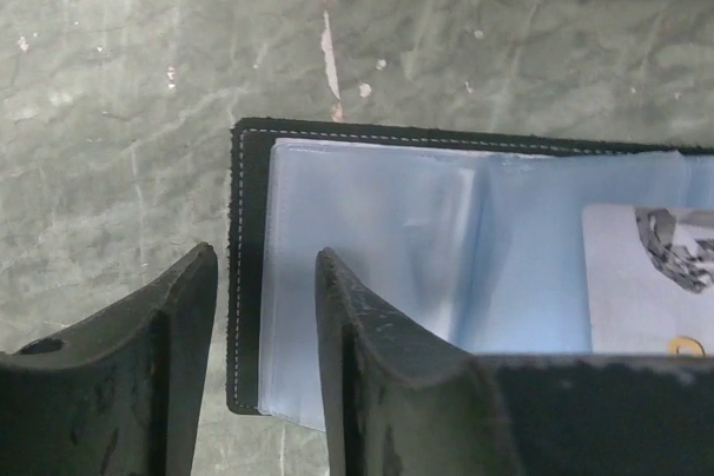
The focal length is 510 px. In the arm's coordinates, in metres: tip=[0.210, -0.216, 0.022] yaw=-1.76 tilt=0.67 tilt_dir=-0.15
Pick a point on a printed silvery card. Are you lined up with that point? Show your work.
Printed silvery card: at (683, 276)
Going straight down, the gripper lands at: (269, 238)
Gap right in the image: about 0.102 m
Gap up in the image: about 0.006 m, ignoring height (the point only appears below the landing spot because of the viewpoint)
Image right, in the arm's axes = (cos(yaw), sin(yaw)) = (cos(-1.76), sin(-1.76)) = (-0.188, -0.982)
Image up, in the arm's axes = (-sin(yaw), cos(yaw)) = (0.982, -0.188)
Move = gap right * image right + gap up * image up = 0.102 * (-0.188, -0.982) + 0.006 * (0.982, -0.188) = (-0.013, -0.101) m
Target = tip + move = (0.210, -0.216) + (-0.013, -0.101) = (0.197, -0.317) m
Length of the move = sqrt((-0.013)^2 + (-0.101)^2) = 0.102 m
Lined up (within 0.02 m)? 0.102 >= 0.02, so no
